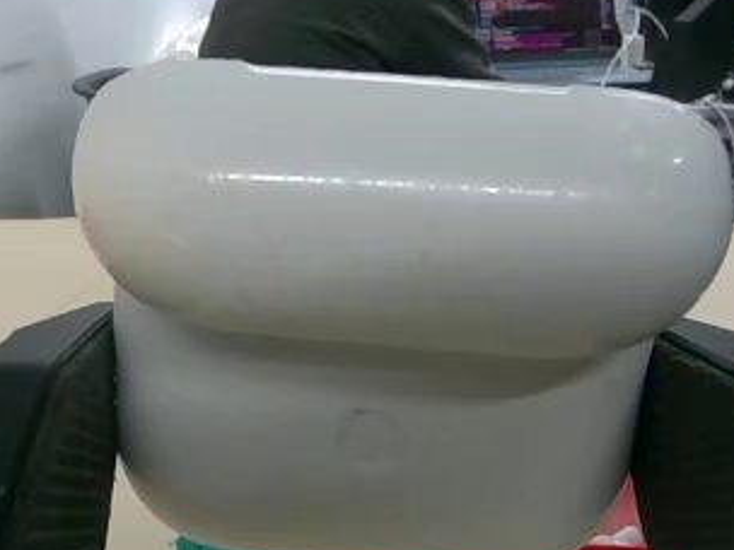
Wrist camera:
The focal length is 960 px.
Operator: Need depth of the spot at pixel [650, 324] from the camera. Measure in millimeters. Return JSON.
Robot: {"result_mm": 81}
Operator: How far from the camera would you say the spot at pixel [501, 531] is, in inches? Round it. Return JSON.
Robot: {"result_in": 4}
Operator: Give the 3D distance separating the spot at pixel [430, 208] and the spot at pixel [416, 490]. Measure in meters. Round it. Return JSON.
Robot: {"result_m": 0.03}
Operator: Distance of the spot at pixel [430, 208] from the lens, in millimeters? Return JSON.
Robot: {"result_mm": 76}
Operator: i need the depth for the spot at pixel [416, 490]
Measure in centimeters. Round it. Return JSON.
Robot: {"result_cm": 9}
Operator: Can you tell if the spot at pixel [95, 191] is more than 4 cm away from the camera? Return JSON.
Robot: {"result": true}
